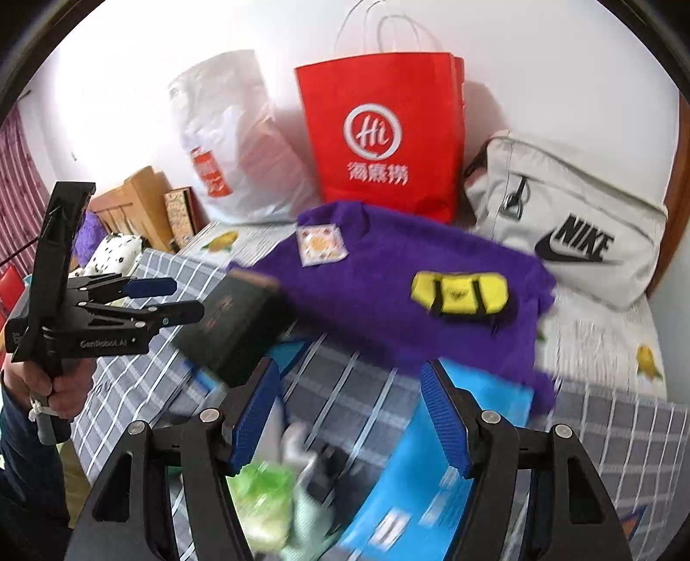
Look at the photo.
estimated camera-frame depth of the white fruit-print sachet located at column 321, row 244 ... 0.381 m.
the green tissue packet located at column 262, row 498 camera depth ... 0.134 m.
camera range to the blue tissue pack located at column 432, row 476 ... 0.129 m.
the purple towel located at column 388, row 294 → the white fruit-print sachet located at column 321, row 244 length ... 0.128 m.
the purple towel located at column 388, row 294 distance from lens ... 0.316 m.
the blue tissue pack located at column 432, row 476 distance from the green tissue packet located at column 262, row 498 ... 0.118 m.
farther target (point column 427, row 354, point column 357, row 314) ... Point column 357, row 314.
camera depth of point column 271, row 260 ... 0.351 m.
